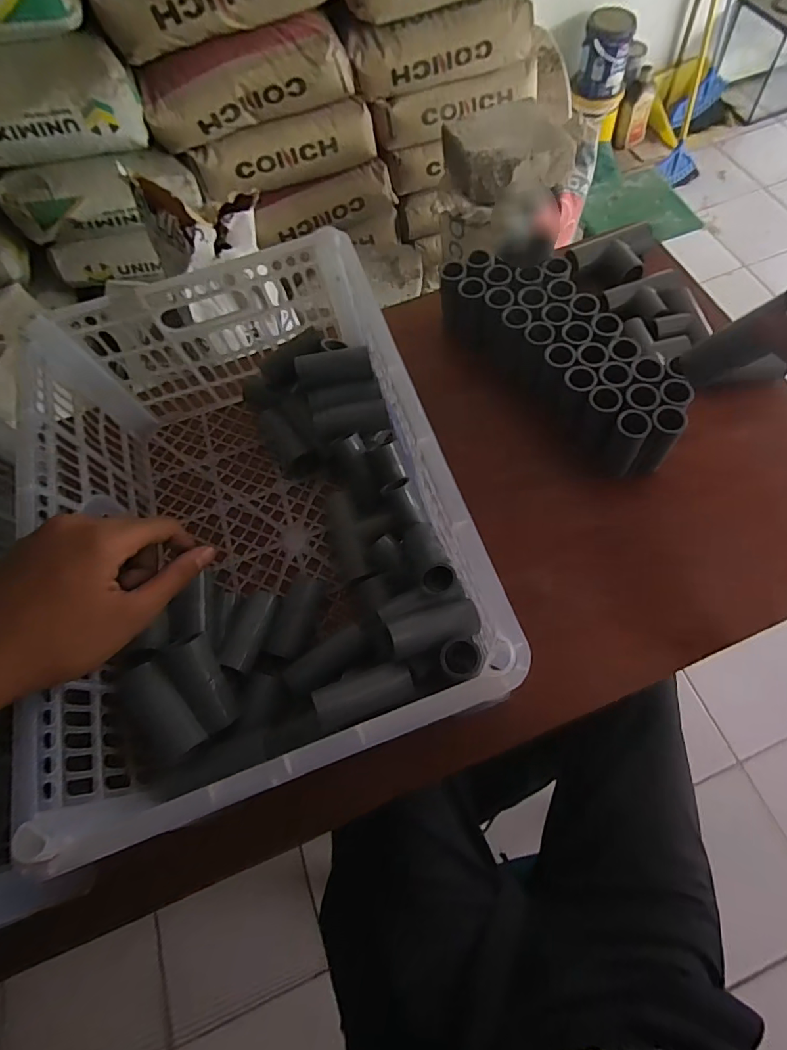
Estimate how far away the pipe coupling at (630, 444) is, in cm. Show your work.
Edges: (640, 411), (608, 474)
Actual size ~ 6.5 cm
Size in the image = sqrt((640 - 608)**2 + (474 - 411)**2) = 71 px
Focal length ~ 480 px
Distance from the camera = focal length * actual size / size in the image = 480 * 6.5 / 71 = 43.9 cm
